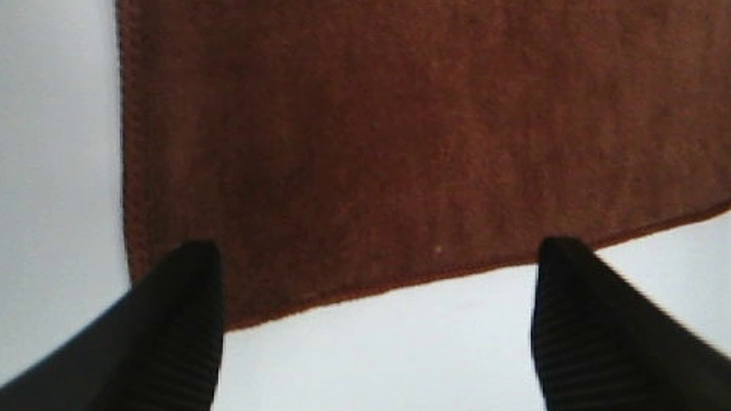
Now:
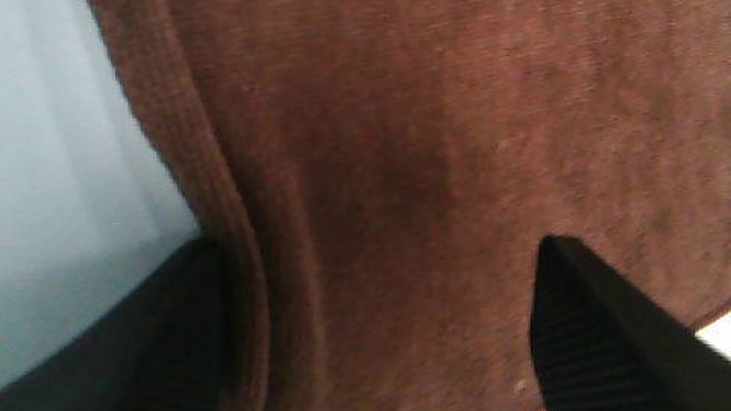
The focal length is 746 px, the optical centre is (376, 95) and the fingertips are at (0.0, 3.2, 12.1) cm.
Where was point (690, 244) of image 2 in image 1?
[578, 182]
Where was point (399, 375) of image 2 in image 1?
[349, 212]
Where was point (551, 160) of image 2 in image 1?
[470, 85]
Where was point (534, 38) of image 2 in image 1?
out of view
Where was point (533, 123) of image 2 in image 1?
[457, 54]
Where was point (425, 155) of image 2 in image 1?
[377, 57]
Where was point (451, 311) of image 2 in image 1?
[389, 176]
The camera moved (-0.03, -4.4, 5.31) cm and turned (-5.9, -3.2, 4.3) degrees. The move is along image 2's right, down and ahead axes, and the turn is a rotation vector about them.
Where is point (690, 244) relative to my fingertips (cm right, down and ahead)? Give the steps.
In image 1: (578, 182)
Lens distortion: small
Without the rotation = (578, 182) rotated by (5.9, 3.2, -4.3) degrees = (625, 89)
Parallax in y = 89 - 244 = -155 px
Pixels from centre = 89 - 95 = -6 px
Depth = (focal length * move down - pixels from centre * move ahead) / parallax = (746 * (-4.4) - (-6) * 5.31) / (-155) = (-3282.4 - (-31.86)) / (-155) = -3250.54 / (-155) = 21.0 cm
Right of the camera = (x - centre x) * depth / focal length = (690 - 376) * 21.0 / 746 = 8.8 cm
Down from the camera = (y - centre y) * depth / focal length = (244 - 95) * 21.0 / 746 = 4.2 cm
Offset = (right, down, depth) - fingertips = (8.8, 4.2, 21.0) - (0.0, 3.2, 12.1) = (8.8, 1.0, 8.9) cm
Between the fingers? no
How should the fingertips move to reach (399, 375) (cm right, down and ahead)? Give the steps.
In image 1: (349, 212)
Lens distortion: small
Without the rotation = (349, 212) rotated by (5.9, 3.2, -4.3) degrees = (397, 134)
Parallax in y = 134 - 375 = -241 px
Pixels from centre = 134 - 95 = 39 px
Depth = (focal length * move down - pixels from centre * move ahead) / parallax = (746 * (-4.4) - 39 * 5.31) / (-241) = (-3282.4 - 207.09) / (-241) = -3489.49 / (-241) = 14.5 cm
Right of the camera = (x - centre x) * depth / focal length = (399 - 376) * 14.5 / 746 = 0.4 cm
Down from the camera = (y - centre y) * depth / focal length = (375 - 95) * 14.5 / 746 = 5.4 cm
Offset = (right, down, depth) - fingertips = (0.4, 5.4, 14.5) - (0.0, 3.2, 12.1) = (0.4, 2.2, 2.4) cm
Between the fingers? no
